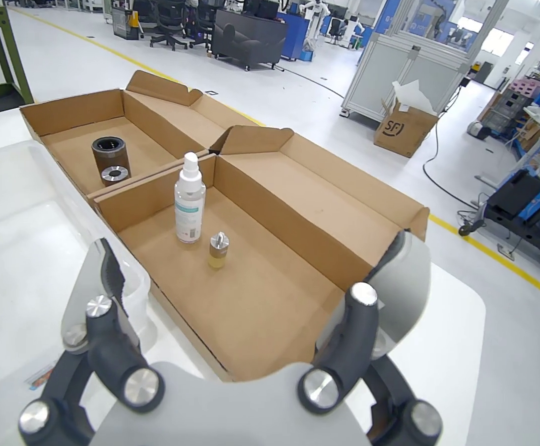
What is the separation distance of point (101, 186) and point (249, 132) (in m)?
0.281

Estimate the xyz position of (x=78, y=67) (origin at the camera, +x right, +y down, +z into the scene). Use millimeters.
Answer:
(-1867, -1530, 2041)

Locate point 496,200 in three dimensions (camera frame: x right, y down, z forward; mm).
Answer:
(1453, -143, 1589)

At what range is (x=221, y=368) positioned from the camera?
21.4 cm

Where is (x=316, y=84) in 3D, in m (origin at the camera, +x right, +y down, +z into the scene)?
(0.634, -1.917, 3.323)

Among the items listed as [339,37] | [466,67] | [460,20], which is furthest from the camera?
[339,37]

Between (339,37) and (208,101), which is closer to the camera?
(208,101)

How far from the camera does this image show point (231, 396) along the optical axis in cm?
5.5

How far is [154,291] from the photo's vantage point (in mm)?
263

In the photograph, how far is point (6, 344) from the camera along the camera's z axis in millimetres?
208

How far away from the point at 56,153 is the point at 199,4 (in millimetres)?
4223

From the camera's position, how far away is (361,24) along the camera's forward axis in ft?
18.334

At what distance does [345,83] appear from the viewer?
3.700m

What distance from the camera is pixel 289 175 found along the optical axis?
0.459 m

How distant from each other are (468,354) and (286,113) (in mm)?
2380

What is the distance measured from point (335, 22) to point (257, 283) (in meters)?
7.360

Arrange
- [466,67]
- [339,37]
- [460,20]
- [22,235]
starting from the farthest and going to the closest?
[339,37]
[460,20]
[466,67]
[22,235]

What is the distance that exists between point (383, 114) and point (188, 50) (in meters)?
2.804

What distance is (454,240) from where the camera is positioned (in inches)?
60.42

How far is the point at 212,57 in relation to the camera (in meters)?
3.250

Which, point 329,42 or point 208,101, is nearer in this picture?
point 208,101

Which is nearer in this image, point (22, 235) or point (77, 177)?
point (22, 235)

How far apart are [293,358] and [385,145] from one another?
236.8cm
